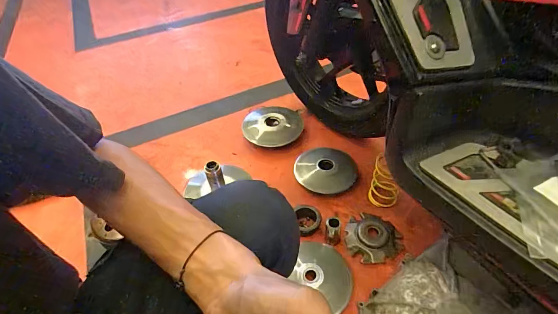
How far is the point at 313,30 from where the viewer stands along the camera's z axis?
76.9 centimetres

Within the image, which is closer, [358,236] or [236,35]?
[358,236]

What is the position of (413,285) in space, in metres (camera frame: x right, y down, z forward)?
(0.229, 0.218, 0.520)

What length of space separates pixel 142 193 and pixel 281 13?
0.681 meters

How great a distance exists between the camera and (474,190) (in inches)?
12.51

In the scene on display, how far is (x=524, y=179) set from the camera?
0.311 m

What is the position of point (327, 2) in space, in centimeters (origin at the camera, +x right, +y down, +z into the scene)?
(10.2, -32.4, 63.9)

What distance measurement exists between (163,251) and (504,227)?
0.303 m

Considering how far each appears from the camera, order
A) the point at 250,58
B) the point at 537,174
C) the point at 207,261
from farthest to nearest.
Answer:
the point at 250,58
the point at 537,174
the point at 207,261

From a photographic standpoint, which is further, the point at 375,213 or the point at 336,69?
the point at 336,69

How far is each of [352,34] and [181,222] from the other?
62.6cm

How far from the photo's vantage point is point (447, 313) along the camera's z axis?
0.457 m

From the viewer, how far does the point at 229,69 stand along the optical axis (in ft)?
4.707

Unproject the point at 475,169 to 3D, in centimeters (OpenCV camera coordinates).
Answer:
(21.9, 1.3, 34.1)

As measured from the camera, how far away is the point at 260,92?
1.069m

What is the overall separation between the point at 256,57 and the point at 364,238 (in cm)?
98.1

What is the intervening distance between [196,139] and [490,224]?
0.812 meters

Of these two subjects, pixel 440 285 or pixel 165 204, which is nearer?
pixel 165 204

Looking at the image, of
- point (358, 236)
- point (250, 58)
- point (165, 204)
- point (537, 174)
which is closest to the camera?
point (165, 204)

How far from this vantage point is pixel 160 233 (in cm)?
25.2

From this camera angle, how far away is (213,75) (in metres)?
1.486

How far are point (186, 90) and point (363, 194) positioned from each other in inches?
45.98

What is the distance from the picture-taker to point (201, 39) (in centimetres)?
152.5
